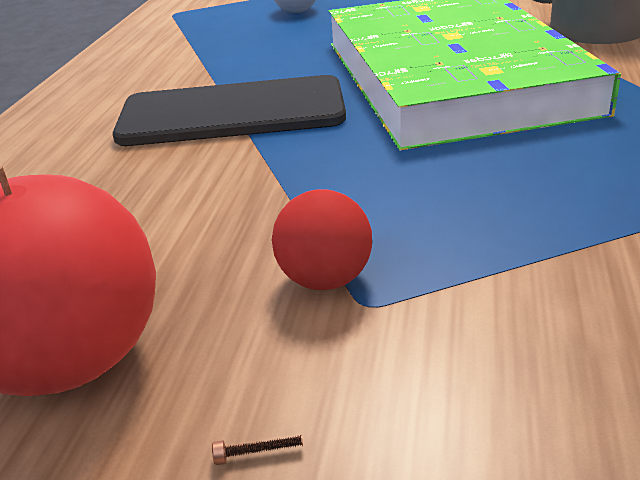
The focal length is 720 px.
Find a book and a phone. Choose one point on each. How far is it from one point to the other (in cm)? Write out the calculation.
Book: at (467, 70), depth ≈ 43.7 cm
Phone: at (230, 110), depth ≈ 46.2 cm
Gap in the image plane ≈ 14.8 cm
Depth gap = 46.2 − 43.7 = 2.5 cm
Total distance = √(gap in the image plane² + depth gap²) = √(14.8² + 2.5²) = 15.0 cm
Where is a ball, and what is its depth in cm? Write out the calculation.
Location: (322, 239)
Opposite edges: (322, 189), (322, 289)
Span in the image = 289 − 189 = 100 px
Physical span ≈ 4.1 cm
Distance = focal length × physical span / span in the image = 720 × 4.1 / 100 = 29.5 cm
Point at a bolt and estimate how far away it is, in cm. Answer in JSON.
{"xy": [241, 449], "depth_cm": 23.9}
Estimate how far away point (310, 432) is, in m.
0.25
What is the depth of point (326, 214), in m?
0.29
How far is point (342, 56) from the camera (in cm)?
54.5
